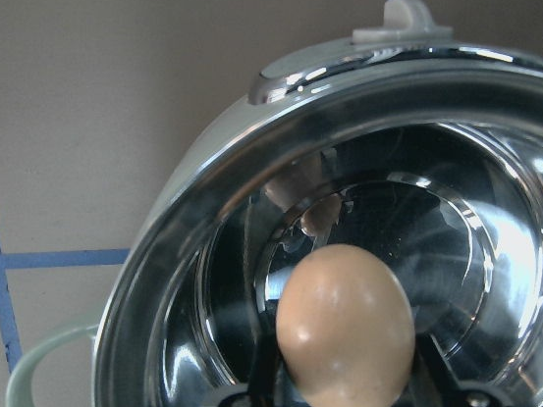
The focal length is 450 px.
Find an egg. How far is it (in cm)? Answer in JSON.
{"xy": [344, 320], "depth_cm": 13.7}
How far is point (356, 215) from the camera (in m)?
0.25
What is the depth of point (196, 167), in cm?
13.8
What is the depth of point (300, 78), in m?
0.15
